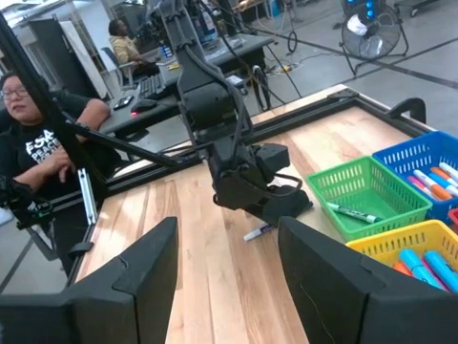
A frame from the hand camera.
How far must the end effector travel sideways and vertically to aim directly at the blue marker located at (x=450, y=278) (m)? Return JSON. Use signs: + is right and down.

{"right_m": 0.260, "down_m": 0.165}

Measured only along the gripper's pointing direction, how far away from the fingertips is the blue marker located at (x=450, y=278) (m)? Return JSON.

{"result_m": 0.172}

